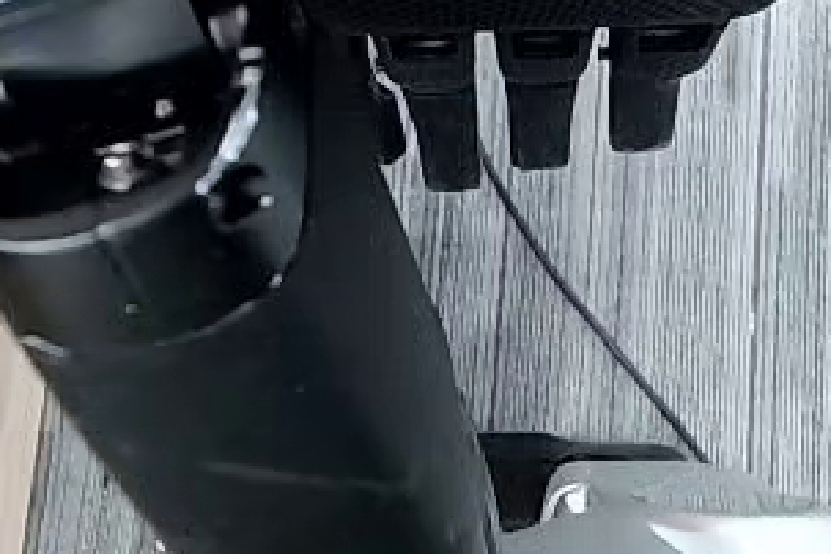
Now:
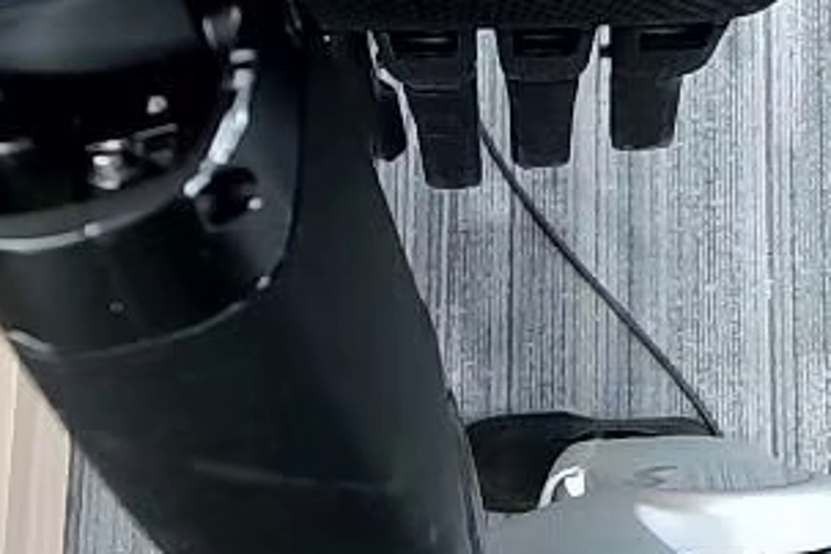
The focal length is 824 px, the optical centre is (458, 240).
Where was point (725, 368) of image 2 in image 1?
[705, 400]
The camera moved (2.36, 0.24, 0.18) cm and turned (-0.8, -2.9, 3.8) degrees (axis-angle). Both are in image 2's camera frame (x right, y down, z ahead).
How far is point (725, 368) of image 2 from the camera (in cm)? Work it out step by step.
In image 1: (705, 400)
Lens distortion: small
Corrected for the turn = (705, 400) rotated by (0.8, 2.9, -3.8) degrees = (760, 372)
Shift in x = 760 − 725 = 35 px
Pixels from centre = 760 − 458 = 302 px
Depth = (focal length × move right − pixels from centre × move ahead) / shift = (824 × 2.36 − 302 × 0.18) / 35 = (1944.64 − 54.36) / 35 = 1890.28 / 35 = 54.0 cm
